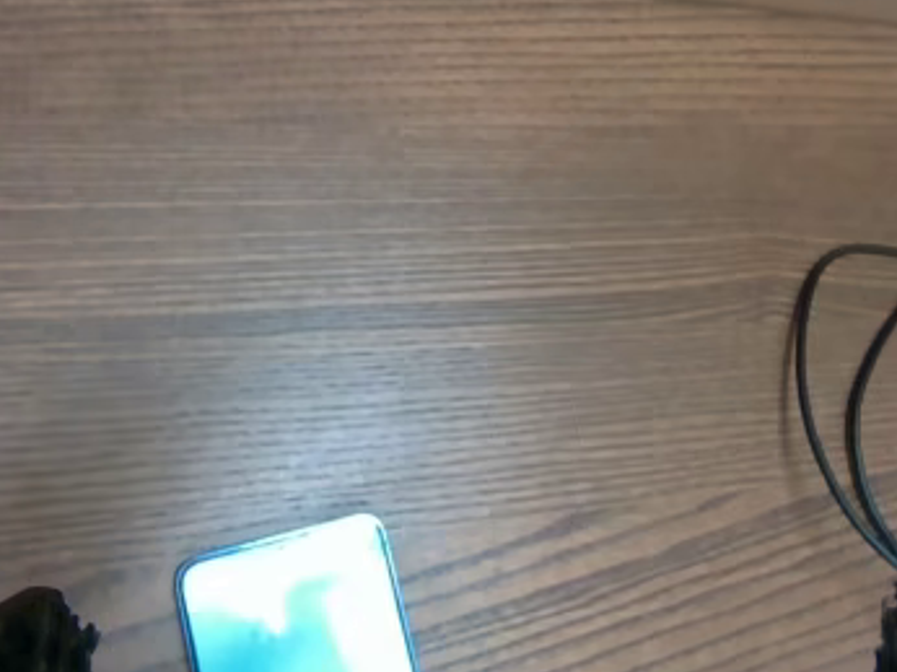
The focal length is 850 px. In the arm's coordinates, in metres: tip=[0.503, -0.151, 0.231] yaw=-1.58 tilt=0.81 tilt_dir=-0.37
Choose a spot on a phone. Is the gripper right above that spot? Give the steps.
Phone: at (289, 600)
Going straight down, the gripper lands at: (264, 594)
Gap right in the image ≈ 0.008 m
Gap up in the image ≈ -0.002 m
Image right, in the arm's axes = (cos(yaw), sin(yaw)) = (cos(-1.58), sin(-1.58)) = (-0.009, -1.000)
Image up, in the arm's axes = (-sin(yaw), cos(yaw)) = (1.000, -0.009)
Move = gap right × image right + gap up × image up = 0.008 × (-0.009, -1.000) + (-0.002) × (1.000, -0.009) = (-0.002, -0.008) m
Target = tip + move = (0.503, -0.151) + (-0.002, -0.008) = (0.501, -0.159) m
Length of the move = √((-0.002)² + (-0.008)²) = 0.008 m
Lined up (within 0.02 m)? 0.008 < 0.02, so yes
